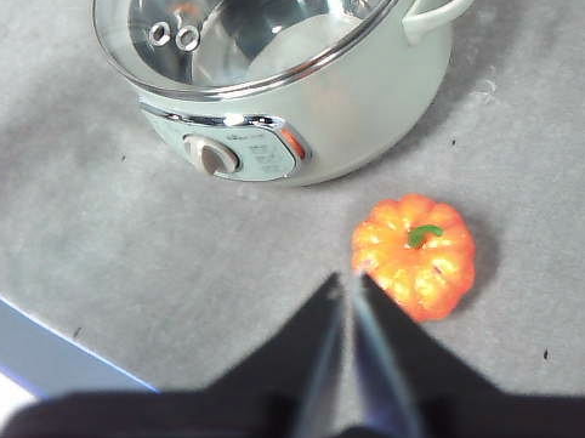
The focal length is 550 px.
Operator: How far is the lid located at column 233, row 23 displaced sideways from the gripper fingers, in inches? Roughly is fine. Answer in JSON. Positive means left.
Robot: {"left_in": 4}
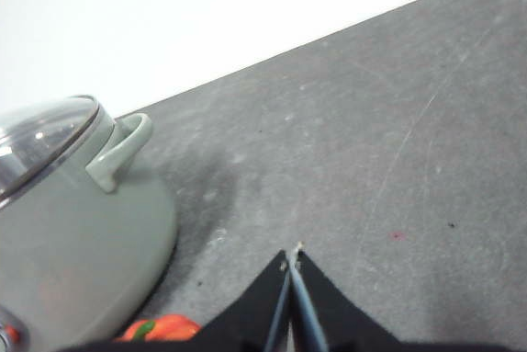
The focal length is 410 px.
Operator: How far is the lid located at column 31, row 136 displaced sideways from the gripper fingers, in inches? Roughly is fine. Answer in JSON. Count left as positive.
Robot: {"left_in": 10}
